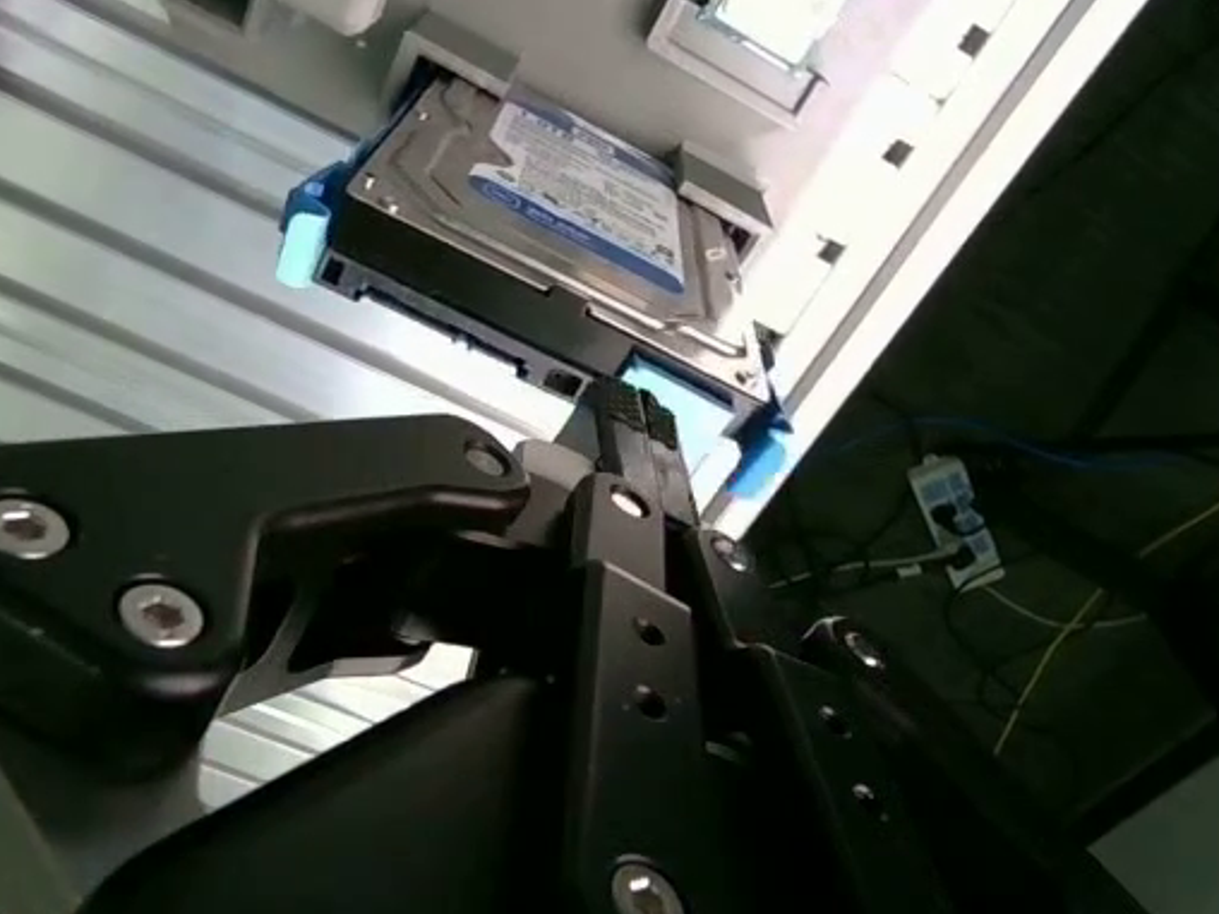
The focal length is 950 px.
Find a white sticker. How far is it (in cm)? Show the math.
Pixel: (577, 181)
Endpoints: (492, 136), (681, 236)
Span in pixels = √((681 − 492)² + (236 − 136)²) = 214 px
Physical span ≈ 5.8 cm
Distance from the camera = focal length × physical span / span in pixels = 950 × 5.8 / 214 = 25.7 cm
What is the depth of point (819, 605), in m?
1.466
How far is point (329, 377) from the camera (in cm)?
38.8
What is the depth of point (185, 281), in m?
0.368
